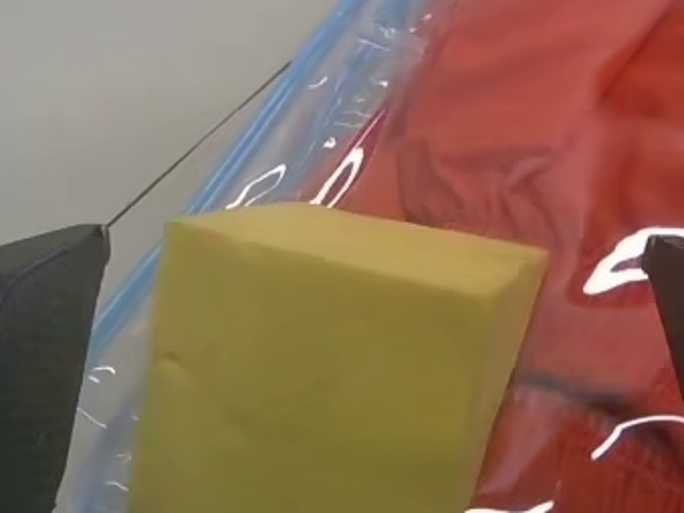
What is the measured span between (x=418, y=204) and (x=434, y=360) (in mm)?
63

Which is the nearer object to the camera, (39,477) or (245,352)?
(39,477)

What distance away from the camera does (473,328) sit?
3.75 inches

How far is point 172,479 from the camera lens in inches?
4.66

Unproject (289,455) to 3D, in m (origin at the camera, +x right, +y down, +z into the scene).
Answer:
(-0.007, 0.026, 0.106)

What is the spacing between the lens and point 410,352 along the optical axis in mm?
97

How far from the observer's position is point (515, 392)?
124mm

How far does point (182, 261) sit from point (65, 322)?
0.026 m

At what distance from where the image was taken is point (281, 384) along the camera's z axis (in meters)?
0.103

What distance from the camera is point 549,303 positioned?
0.131 meters

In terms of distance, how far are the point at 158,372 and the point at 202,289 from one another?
18 mm

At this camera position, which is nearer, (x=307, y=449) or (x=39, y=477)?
(x=39, y=477)

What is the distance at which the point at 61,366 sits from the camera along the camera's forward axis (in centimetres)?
8.3

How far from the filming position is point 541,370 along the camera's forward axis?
0.125 metres

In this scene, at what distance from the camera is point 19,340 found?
7.1 centimetres

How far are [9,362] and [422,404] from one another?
0.049 meters

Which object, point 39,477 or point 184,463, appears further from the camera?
point 184,463

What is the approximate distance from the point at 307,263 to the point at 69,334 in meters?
0.030

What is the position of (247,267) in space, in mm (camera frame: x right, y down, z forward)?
(-12, 1, 104)

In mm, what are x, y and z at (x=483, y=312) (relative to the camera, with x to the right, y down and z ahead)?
(17, 6, 95)

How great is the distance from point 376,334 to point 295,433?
18 millimetres
